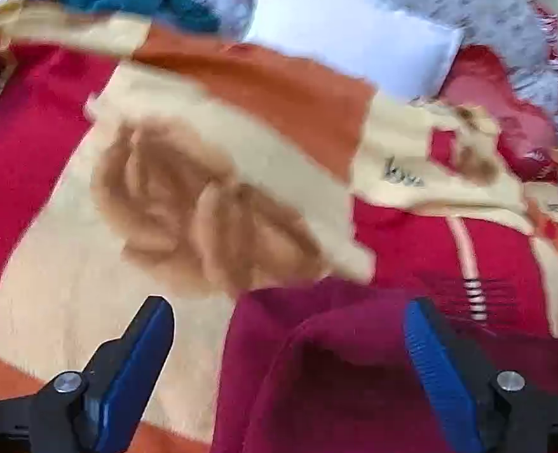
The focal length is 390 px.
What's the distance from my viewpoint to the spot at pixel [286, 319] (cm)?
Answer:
Roughly 20.1 cm.
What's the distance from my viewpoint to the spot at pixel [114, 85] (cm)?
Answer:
Roughly 29.2 cm.
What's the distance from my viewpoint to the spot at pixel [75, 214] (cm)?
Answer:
Roughly 21.9 cm.
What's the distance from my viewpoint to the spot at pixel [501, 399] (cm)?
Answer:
Roughly 6.5 cm.
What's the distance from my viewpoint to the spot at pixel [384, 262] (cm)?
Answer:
Roughly 33.1 cm.
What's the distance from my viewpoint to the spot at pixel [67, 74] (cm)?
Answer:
Roughly 27.7 cm.
